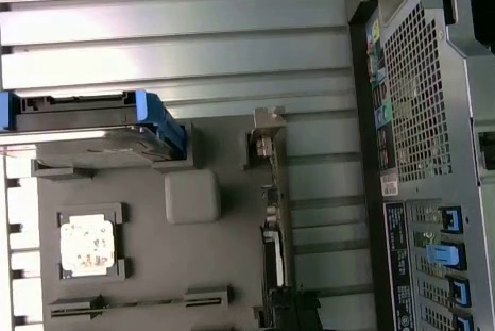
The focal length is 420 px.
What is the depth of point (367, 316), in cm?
37.2
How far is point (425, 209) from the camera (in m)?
0.323
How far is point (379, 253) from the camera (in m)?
0.363
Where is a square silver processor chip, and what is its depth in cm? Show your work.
Position in the image: (86, 237)
Edges: (85, 215), (89, 275)
Size in the image = √((89 − 85)² + (275 − 215)²) = 60 px
Physical size ≈ 5.0 cm
Distance from the camera = focal length × physical size ÷ size in the image = 420 × 5.0 ÷ 60 = 35.0 cm
